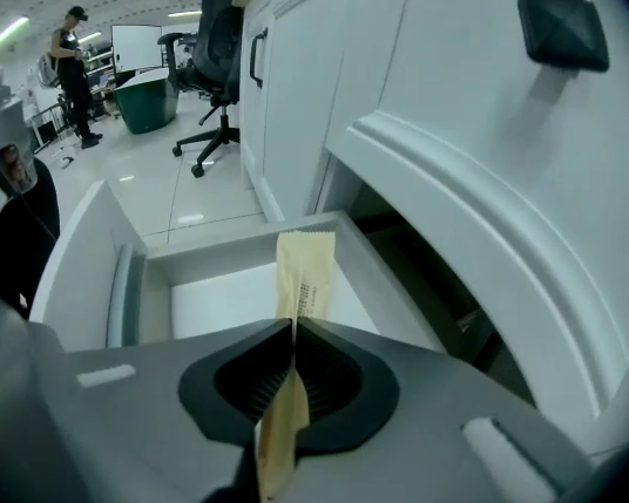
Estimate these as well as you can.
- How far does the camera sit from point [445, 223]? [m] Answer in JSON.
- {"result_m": 0.078}
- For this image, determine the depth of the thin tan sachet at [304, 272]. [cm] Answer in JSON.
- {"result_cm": 12.4}
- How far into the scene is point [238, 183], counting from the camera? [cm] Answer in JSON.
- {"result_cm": 77.3}
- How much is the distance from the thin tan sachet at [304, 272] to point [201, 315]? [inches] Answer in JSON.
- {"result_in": 5.0}
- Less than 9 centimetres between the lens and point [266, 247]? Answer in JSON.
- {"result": false}
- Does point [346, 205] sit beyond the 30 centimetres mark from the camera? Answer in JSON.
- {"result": false}
